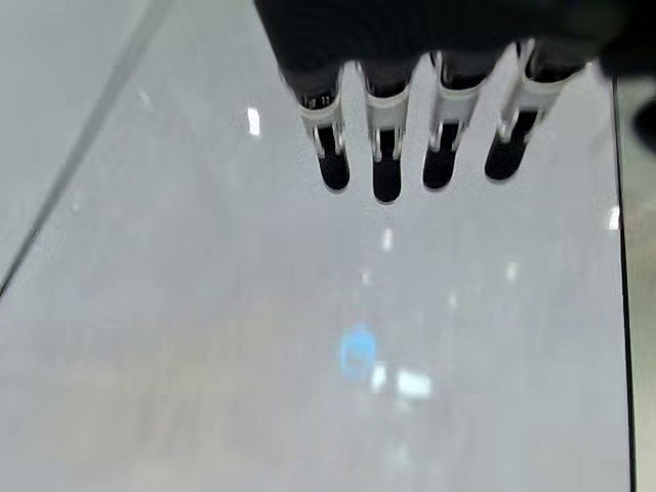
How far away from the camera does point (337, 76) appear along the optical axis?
0.201ft

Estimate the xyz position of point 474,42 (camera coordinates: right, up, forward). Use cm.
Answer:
(2.2, 3.5, 5.1)

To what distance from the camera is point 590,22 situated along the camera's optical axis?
0.155 ft

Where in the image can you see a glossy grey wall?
(309, 359)

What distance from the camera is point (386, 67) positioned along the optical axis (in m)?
0.057

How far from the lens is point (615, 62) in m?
0.050

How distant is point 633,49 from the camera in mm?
46

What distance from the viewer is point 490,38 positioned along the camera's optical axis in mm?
51

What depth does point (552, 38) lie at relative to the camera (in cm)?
5.1

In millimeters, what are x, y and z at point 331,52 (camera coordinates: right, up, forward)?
(-1, 35, 53)

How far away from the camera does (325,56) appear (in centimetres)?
5.3
